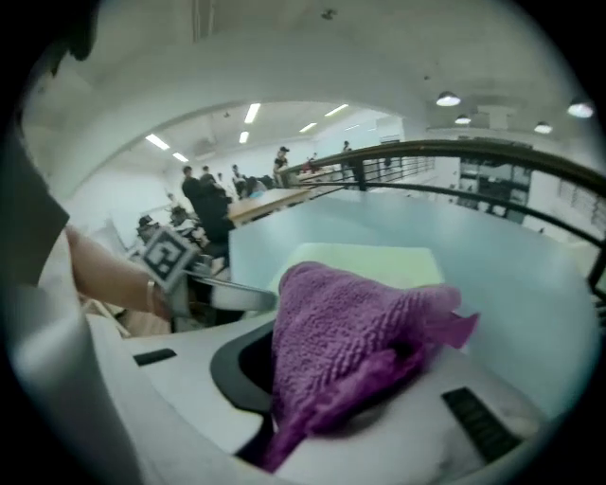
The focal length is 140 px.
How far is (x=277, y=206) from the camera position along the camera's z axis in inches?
52.53

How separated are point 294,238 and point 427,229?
41.9 centimetres

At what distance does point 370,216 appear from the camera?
1.667ft

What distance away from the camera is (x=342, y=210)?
2.061 ft

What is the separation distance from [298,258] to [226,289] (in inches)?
6.22

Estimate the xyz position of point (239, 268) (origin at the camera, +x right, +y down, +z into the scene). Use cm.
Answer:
(-18.8, 8.8, 39.5)

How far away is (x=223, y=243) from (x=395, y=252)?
183.1 cm

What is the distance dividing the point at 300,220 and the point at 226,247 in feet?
4.213

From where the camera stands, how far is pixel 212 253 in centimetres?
147.7

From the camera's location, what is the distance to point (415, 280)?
0.162 m

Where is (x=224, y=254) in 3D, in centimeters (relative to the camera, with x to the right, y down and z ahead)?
(-89.6, 17.8, 151.4)

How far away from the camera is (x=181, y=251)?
156mm

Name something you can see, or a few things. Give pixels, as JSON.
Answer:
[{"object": "cloth", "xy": [351, 317]}]

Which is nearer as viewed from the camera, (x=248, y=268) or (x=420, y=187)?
(x=248, y=268)

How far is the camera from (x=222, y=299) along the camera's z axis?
15.3cm

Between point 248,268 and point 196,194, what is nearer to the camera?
point 248,268

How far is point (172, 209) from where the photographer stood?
3038 millimetres

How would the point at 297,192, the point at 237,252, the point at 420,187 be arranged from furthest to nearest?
the point at 297,192 > the point at 420,187 > the point at 237,252
